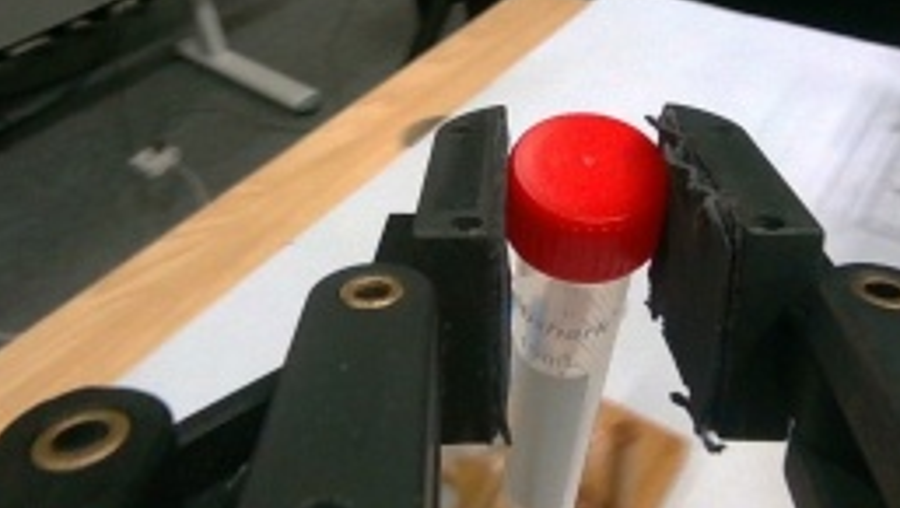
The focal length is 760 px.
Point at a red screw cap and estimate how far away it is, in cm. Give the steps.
Position in the image: (586, 169)
Endpoints: (586, 113), (586, 282)
Size in pixels = 282 - 113 = 169 px
Actual size ≈ 2.3 cm
Distance = focal length · actual size / size in pixels = 760 · 2.3 / 169 = 10.3 cm
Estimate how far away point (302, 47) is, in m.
1.95
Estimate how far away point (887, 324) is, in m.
0.07
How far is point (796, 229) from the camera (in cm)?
7.3
